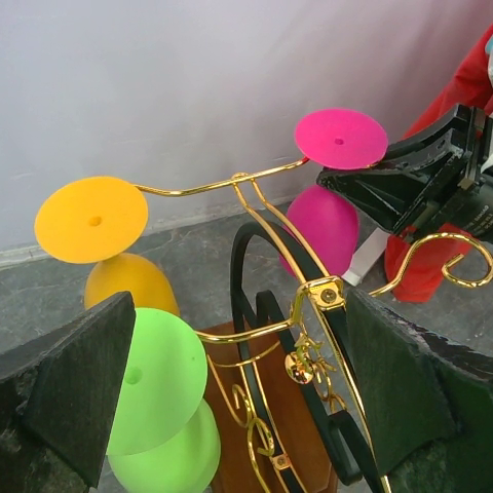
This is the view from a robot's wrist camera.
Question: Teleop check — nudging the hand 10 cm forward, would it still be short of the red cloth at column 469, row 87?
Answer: Yes.

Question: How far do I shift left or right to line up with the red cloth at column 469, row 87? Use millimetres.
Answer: Right: 188 mm.

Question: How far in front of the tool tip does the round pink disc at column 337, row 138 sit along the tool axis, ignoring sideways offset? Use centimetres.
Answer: 19.5 cm.

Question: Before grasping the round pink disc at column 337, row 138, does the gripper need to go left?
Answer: No.

